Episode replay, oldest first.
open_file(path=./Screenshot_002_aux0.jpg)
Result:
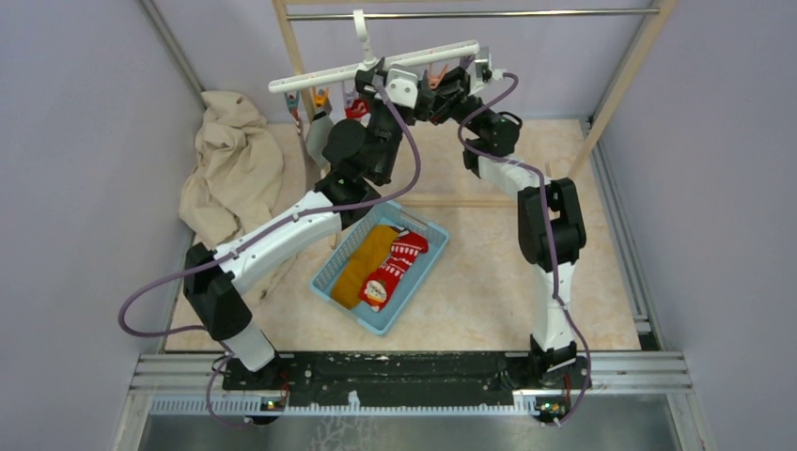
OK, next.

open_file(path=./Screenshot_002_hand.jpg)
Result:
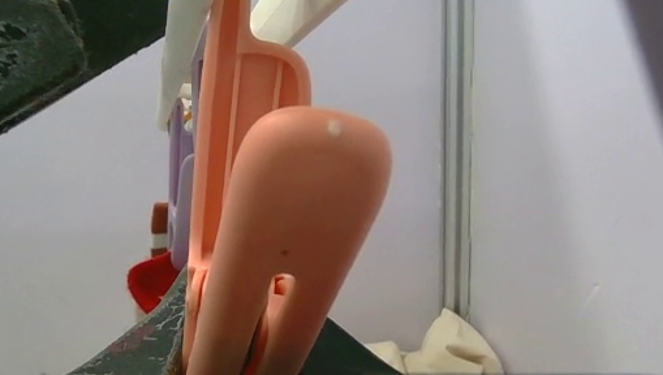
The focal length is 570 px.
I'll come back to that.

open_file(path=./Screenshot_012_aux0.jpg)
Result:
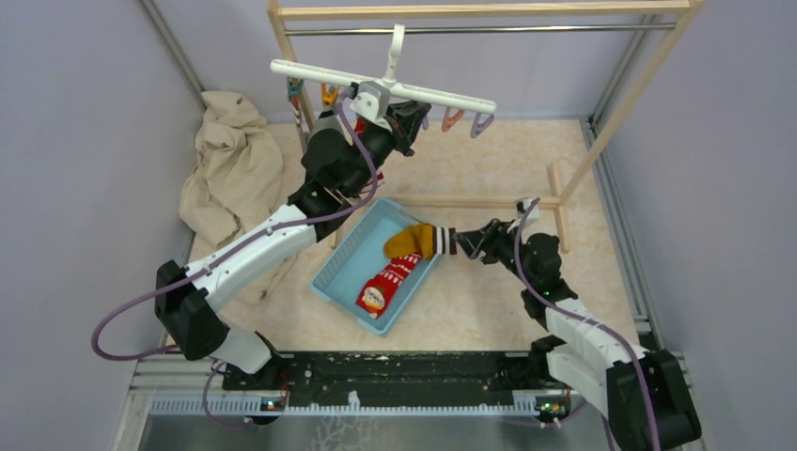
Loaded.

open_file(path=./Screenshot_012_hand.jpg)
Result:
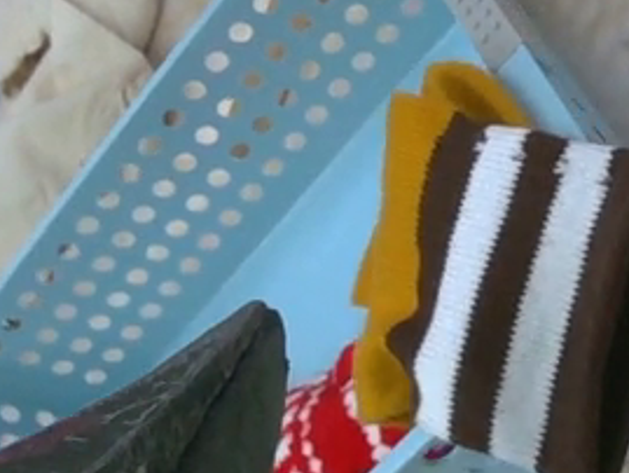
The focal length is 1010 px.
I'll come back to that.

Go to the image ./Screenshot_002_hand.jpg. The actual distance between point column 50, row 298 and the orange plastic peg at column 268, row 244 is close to 76.9 cm.
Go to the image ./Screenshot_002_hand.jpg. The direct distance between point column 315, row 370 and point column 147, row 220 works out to 69.6 cm.
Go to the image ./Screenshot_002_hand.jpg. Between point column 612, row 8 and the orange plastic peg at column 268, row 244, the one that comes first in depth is the orange plastic peg at column 268, row 244.
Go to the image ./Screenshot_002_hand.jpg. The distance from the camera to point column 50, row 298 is 72.1 cm.
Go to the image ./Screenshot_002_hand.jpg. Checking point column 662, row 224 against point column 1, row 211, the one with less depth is point column 662, row 224.
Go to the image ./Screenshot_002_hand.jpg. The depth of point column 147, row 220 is 73.1 cm.
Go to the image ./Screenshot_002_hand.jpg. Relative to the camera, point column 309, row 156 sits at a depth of 5.9 cm.
